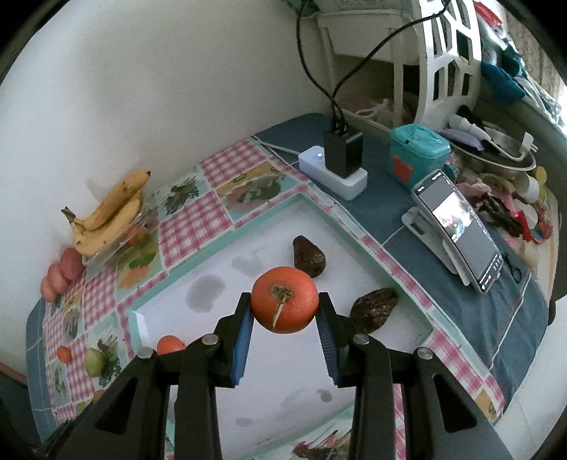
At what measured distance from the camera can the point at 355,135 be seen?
0.24m

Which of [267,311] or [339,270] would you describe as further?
[339,270]

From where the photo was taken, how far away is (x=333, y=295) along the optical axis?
22.8 cm

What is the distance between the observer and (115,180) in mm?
371

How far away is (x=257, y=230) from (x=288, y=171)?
0.14 metres

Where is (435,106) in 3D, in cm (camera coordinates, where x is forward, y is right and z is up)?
(26.7, 28.3, 25.4)

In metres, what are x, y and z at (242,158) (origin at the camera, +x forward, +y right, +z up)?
(0.419, -0.082, 0.174)

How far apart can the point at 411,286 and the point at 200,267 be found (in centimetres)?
26.3

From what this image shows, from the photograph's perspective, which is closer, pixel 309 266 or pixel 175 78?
pixel 309 266

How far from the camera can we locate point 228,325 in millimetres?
93

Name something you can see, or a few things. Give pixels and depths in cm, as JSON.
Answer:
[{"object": "orange", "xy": [284, 304], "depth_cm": 10.0}]

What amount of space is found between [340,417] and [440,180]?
0.986 ft

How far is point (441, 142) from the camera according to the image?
8.78 inches

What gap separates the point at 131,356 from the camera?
0.754 feet

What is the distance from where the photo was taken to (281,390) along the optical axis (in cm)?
18.3

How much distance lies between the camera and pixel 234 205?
1.094ft

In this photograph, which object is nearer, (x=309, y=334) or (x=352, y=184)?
(x=309, y=334)

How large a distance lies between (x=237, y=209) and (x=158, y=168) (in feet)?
0.85
